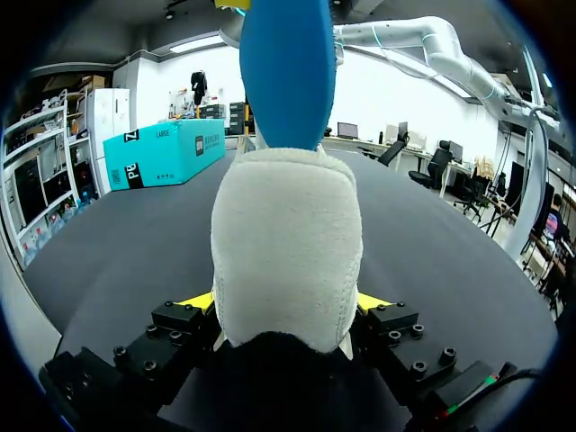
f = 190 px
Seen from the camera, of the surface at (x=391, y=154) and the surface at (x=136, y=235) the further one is the surface at (x=391, y=154).
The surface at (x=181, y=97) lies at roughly 254.0 cm from the camera.
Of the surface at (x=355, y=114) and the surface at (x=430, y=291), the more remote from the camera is the surface at (x=355, y=114).
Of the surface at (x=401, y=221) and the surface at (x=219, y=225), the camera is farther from the surface at (x=401, y=221).
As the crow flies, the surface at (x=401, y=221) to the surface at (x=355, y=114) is 318.9 cm.
